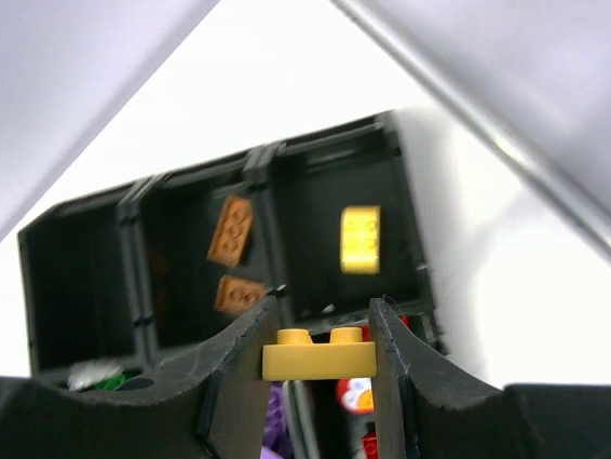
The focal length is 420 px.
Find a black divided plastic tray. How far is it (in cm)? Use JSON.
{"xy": [76, 248], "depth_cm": 43.4}
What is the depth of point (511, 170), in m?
0.39
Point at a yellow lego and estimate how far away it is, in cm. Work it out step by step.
Position in the image: (358, 220)
Opposite edges: (360, 206), (360, 273)
Span in the image = 273 - 206 = 67 px
Real span: about 6.1 cm
Distance = focal length * real span / span in the image = 420 * 6.1 / 67 = 38.2 cm
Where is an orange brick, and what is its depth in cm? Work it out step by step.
Position in the image: (234, 226)
Opposite edges: (222, 263), (243, 198)
Span in the image = sqrt((243 - 222)^2 + (263 - 198)^2) = 68 px
Real span: about 6.7 cm
Distance = focal length * real span / span in the image = 420 * 6.7 / 68 = 41.4 cm
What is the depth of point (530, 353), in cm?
37.3
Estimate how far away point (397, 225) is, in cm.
39.7
